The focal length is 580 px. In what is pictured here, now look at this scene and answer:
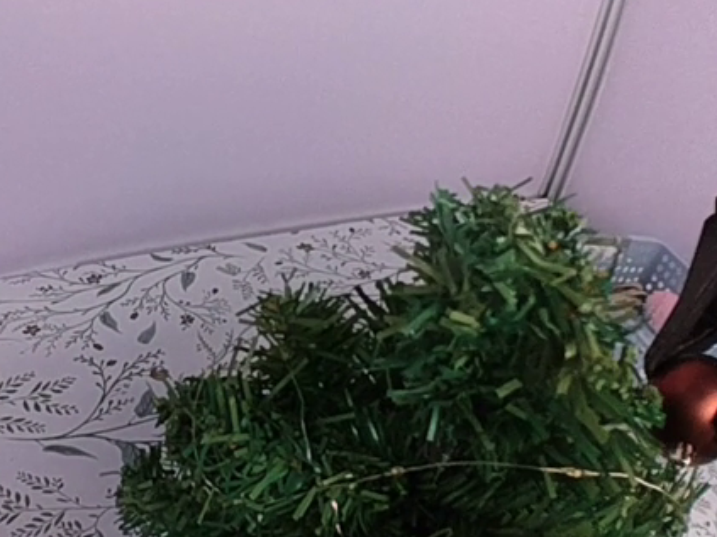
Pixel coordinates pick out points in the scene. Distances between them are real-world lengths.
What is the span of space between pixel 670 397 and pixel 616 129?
789 mm

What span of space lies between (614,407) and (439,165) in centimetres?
69.0

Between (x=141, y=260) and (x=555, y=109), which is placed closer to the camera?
(x=141, y=260)

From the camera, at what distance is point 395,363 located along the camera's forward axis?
0.491 feet

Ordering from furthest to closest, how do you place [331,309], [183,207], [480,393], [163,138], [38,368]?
[183,207] → [163,138] → [38,368] → [331,309] → [480,393]

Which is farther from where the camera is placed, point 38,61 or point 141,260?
point 141,260

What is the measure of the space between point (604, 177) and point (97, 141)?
30.90 inches

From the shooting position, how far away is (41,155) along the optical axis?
48.0 cm

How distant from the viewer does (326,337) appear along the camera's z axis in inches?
7.39

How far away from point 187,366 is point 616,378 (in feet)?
1.258

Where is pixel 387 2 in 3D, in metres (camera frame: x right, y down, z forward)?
(0.038, -0.300, 0.609)

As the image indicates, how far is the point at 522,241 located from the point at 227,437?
0.330 ft

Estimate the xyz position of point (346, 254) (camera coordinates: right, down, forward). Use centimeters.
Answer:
(-1.4, -1.5, 66.1)

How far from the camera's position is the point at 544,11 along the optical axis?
0.756m

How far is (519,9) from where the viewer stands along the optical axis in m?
0.726

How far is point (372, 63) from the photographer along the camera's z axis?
2.114ft

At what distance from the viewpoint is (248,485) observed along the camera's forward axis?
160 mm

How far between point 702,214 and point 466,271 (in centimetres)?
81.1

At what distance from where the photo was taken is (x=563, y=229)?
16.1 cm

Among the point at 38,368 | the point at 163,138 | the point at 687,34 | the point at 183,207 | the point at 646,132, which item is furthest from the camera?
the point at 646,132

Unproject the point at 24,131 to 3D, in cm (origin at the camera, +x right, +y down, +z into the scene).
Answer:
(-30.2, -13.0, 45.8)

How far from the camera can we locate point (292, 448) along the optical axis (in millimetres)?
168

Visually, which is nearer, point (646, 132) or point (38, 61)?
point (38, 61)
